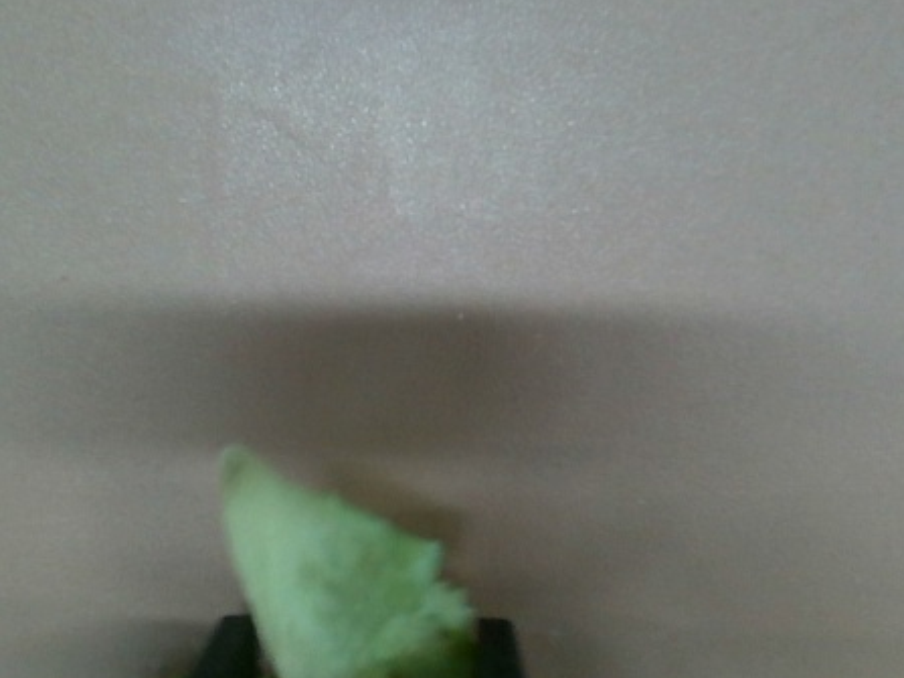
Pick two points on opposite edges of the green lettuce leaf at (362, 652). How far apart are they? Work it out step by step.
Physical size ≈ 3.6 cm
Edge pixels: (272, 663), (471, 639)
Size in pixels = sqrt((471 - 272)^2 + (663 - 639)^2) = 200 px
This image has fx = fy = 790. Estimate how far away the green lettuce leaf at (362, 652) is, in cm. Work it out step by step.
Depth = focal length * physical size / size in pixels = 790 * 3.6 / 200 = 14.2 cm
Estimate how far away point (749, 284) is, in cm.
15.2
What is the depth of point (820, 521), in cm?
16.0
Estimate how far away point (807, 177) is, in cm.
14.9
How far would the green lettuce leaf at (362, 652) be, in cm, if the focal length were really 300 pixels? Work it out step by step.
Depth = focal length * physical size / size in pixels = 300 * 3.6 / 200 = 5.4 cm
